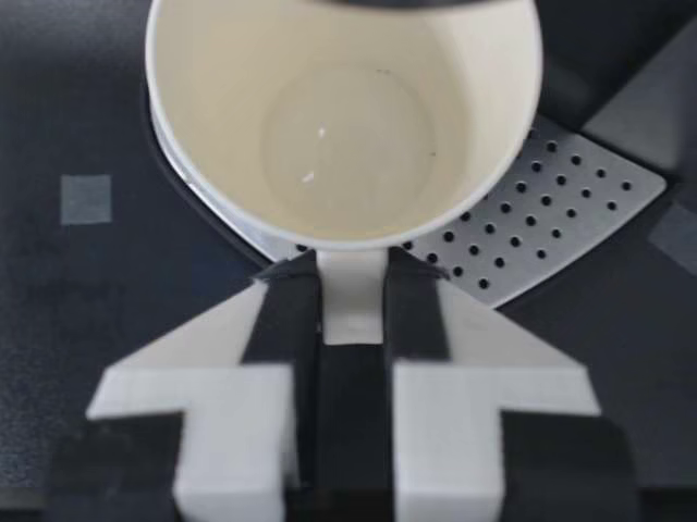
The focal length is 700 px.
As for the point at (127,107) and the point at (205,339), the farther away is the point at (127,107).
The real-world distance between the point at (599,324) and the point at (331,383) is approximately 10cm.
Measured point to point, the point at (205,339) and the point at (138,100) are 21cm apart.
Measured from the camera, the point at (613,394) is 26cm away.
In camera coordinates, the point at (683,48) has a depth of 17cm.
The distance from the camera to the point at (599,324) is 26cm.
